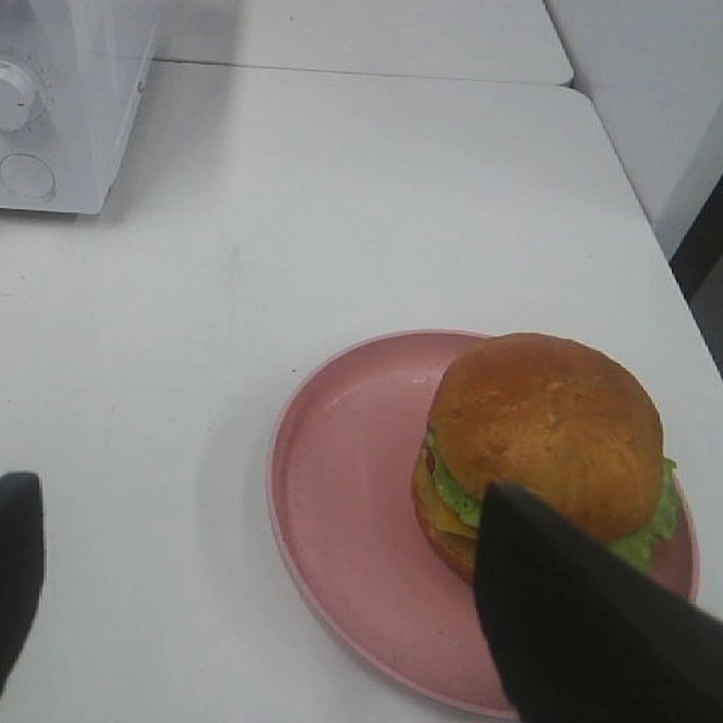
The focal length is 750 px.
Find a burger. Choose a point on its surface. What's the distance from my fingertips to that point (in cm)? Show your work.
Where the fingertips would meet: pixel (269, 529), depth ~ 12.0 cm
Burger: pixel (546, 445), depth ~ 31.1 cm
Forward = object depth - fingertip depth = 31.1 - 12.0 = 19.1 cm
Right of the fingertips ~ 11.4 cm
Down from the fingertips ~ 1.4 cm
Distance = sqrt(forward**2 + right**2 + down**2) = sqrt(19.1**2 + 11.4**2 + 1.4**2) = 22.3 cm
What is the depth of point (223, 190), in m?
0.566
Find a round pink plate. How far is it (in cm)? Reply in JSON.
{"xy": [344, 512], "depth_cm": 38.6}
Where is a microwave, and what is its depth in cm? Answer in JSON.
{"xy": [35, 74], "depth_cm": 43.7}
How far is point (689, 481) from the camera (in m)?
0.414
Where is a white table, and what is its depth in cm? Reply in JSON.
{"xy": [283, 225], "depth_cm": 54.4}
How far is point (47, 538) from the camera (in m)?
0.376
